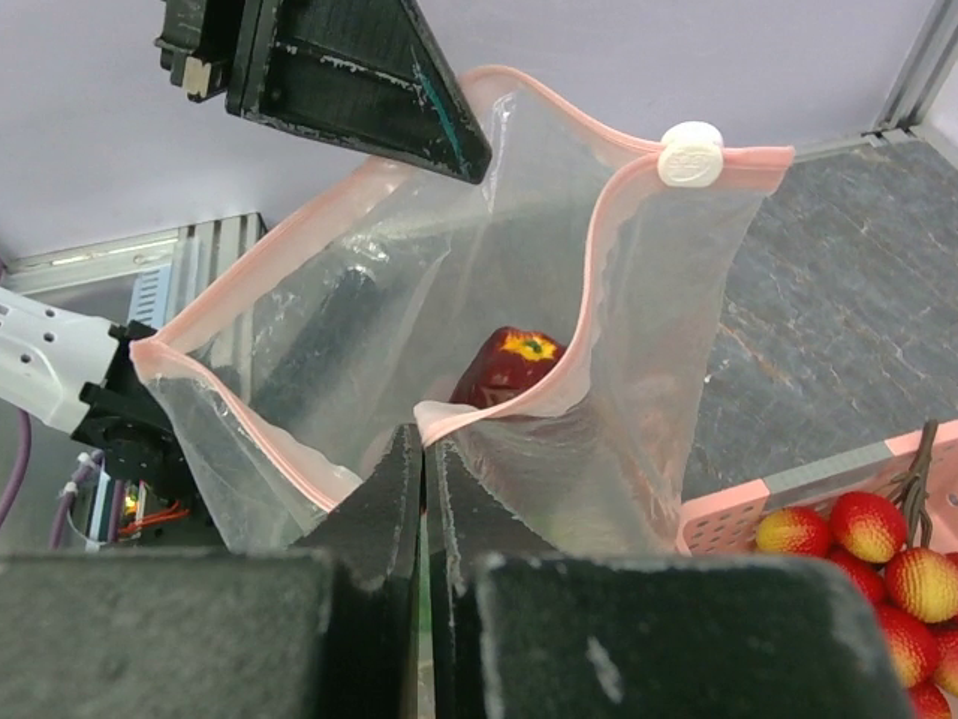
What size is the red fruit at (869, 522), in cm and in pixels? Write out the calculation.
Real size ≈ 3.6 cm
Opposite edges: (845, 547), (890, 502)
Apparent size = sqrt((890 - 845)^2 + (547 - 502)^2) = 64 px
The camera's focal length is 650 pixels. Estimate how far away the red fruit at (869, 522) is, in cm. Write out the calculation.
Distance = focal length * real size / apparent size = 650 * 3.6 / 64 = 36.6 cm
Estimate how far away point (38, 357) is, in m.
0.382
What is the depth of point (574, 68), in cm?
62.7
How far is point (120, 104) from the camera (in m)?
0.590
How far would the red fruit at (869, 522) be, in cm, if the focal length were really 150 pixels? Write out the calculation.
Distance = focal length * real size / apparent size = 150 * 3.6 / 64 = 8.4 cm
